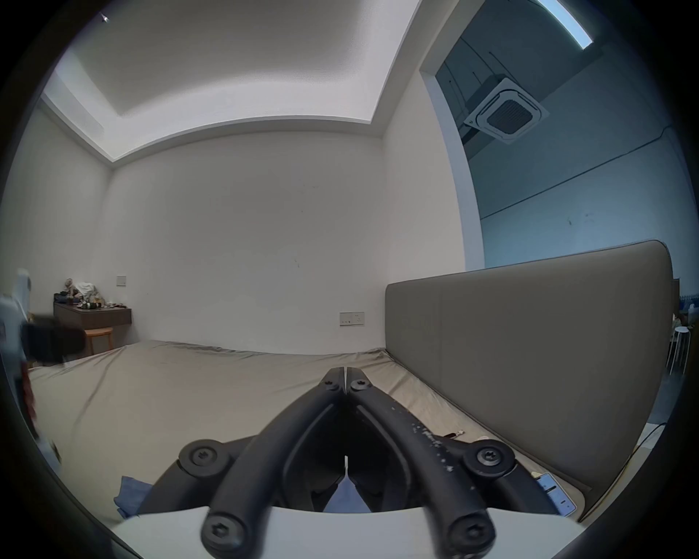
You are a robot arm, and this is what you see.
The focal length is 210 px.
Estimate the distance between the camera and pixel (245, 203). [metres] Tell me briefly.
Answer: Looks like 1.41 metres.
Give me the depth of pixel (286, 333). [metres] Tell me briefly.
Answer: It's about 1.40 metres away.
Given pixel (506, 211) and pixel (265, 203), return the one closer to the camera. Tell me briefly.
Answer: Pixel (265, 203).
